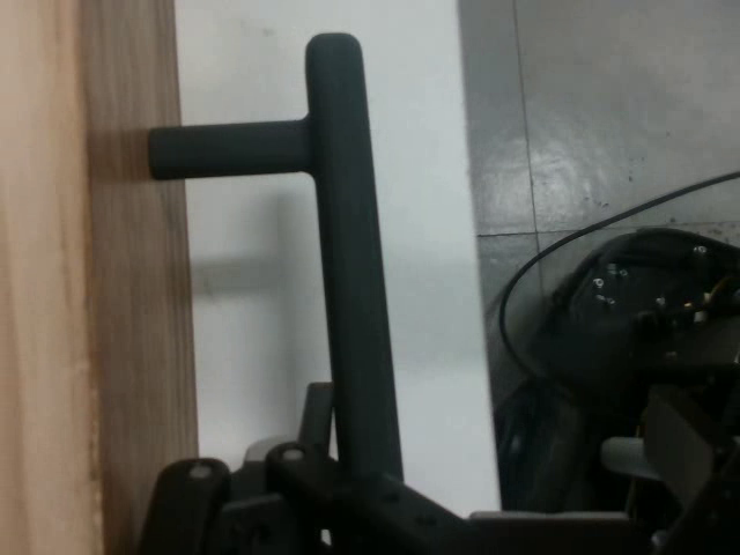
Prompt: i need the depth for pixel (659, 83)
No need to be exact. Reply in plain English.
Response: Maybe 1152 millimetres.

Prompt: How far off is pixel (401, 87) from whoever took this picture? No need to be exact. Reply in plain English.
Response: Somewhere near 269 millimetres.

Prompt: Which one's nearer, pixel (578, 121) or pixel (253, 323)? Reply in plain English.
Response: That's pixel (253, 323).

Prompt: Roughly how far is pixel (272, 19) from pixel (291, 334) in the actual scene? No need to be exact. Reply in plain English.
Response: Somewhere around 122 millimetres.

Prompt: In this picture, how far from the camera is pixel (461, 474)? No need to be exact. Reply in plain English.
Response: 251 millimetres from the camera.

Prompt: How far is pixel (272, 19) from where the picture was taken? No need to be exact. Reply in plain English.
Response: Approximately 270 millimetres.

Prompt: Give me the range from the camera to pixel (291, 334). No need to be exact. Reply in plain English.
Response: Its depth is about 253 millimetres.

